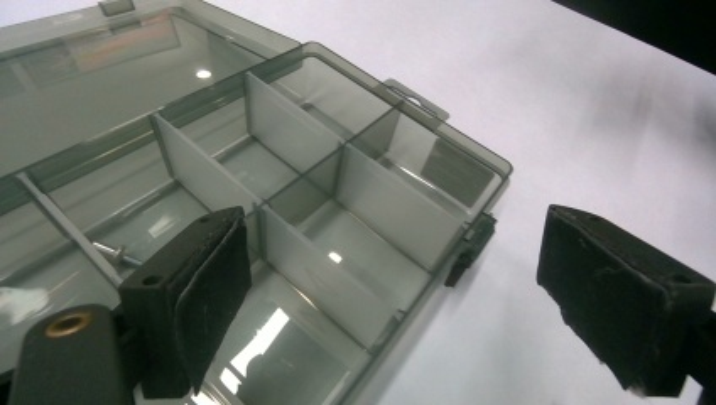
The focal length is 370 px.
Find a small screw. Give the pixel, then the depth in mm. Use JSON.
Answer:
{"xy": [113, 252], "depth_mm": 146}

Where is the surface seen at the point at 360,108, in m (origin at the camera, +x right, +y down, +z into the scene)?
(0.001, -0.053, 0.208)

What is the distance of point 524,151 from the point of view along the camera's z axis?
24.8 cm

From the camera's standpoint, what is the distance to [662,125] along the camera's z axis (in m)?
0.302

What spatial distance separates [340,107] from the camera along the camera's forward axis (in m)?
0.219

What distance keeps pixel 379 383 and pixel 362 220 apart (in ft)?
0.248

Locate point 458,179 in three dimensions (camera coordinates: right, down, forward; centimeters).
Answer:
(5.3, -1.2, 19.3)

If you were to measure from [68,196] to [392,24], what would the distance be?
10.63 inches

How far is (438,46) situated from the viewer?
31.0 cm

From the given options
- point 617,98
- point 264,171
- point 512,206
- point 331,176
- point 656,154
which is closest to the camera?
point 331,176

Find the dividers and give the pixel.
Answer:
(298, 164)

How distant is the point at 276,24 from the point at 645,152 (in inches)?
11.75

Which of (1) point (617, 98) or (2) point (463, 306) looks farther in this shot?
(1) point (617, 98)

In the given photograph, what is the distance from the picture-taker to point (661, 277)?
0.062 meters

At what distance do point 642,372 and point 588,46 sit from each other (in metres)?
0.400

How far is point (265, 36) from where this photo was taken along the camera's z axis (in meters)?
0.234

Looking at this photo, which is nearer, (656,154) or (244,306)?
(244,306)

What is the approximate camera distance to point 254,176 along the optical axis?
0.190 m

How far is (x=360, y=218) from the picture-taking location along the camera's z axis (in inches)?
7.32
